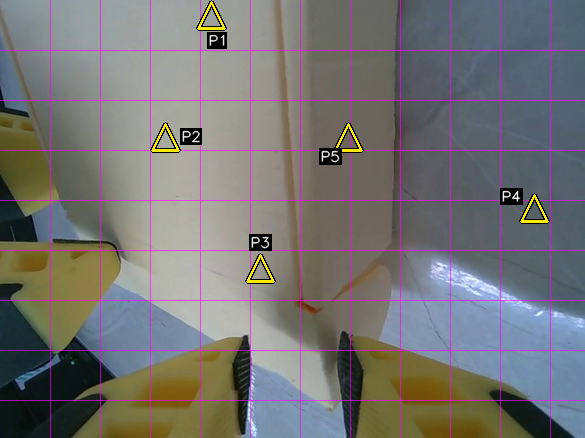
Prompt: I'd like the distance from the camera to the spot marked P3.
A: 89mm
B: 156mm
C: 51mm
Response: A: 89mm

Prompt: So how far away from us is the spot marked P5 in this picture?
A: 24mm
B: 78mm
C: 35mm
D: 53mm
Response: B: 78mm

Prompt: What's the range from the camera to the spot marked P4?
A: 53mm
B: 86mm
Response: B: 86mm

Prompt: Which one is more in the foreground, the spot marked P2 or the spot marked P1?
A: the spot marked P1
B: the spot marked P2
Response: A: the spot marked P1

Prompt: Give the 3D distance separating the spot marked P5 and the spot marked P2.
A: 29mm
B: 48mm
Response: B: 48mm

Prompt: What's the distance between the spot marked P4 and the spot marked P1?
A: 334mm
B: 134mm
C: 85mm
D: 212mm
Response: C: 85mm

